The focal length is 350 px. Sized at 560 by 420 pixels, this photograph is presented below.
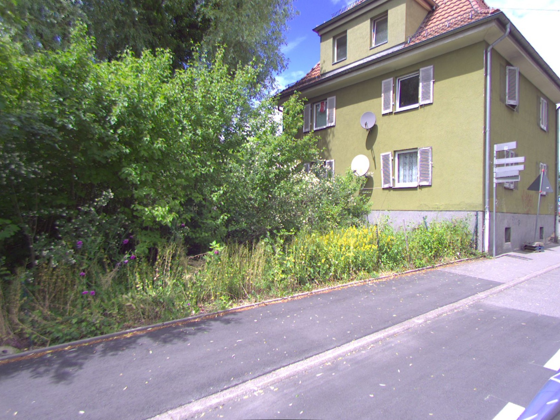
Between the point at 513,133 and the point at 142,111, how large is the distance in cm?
1256

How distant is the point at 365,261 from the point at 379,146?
7.40 meters

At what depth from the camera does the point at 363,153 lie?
13.9m

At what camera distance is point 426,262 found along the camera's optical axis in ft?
27.1

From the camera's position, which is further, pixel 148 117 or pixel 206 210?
pixel 206 210

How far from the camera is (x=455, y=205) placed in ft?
37.0

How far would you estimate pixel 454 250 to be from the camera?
1010cm

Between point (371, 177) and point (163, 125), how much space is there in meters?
9.92

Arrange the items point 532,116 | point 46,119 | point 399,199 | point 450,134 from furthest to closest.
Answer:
point 532,116 > point 399,199 > point 450,134 > point 46,119

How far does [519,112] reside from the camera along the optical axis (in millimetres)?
12713

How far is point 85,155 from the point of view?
15.8ft

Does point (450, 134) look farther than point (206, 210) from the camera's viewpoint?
Yes

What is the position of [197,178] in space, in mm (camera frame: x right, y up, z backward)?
(-1459, 533, -6148)

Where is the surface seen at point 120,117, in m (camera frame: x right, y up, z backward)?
(-2.29, 1.28, -4.98)

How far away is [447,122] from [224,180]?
853 cm

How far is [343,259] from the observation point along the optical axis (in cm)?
690

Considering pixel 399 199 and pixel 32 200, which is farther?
pixel 399 199

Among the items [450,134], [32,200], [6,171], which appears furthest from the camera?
[450,134]

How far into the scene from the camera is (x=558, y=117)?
53.3ft

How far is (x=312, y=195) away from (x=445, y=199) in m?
4.63

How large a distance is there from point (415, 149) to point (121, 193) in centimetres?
1032

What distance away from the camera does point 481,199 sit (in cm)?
1069

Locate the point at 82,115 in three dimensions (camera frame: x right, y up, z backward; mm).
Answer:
(-2571, 1180, -4523)
